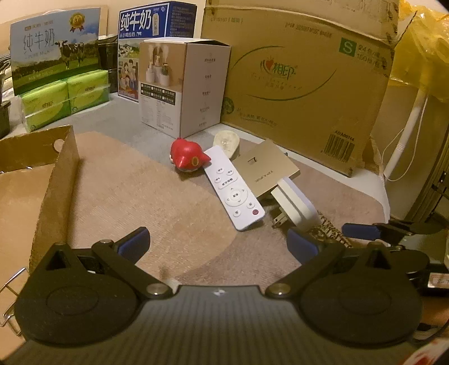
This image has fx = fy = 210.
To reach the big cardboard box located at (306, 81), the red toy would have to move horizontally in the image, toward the right.
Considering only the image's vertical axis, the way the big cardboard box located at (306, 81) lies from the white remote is up.
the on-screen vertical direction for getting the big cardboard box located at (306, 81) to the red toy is down
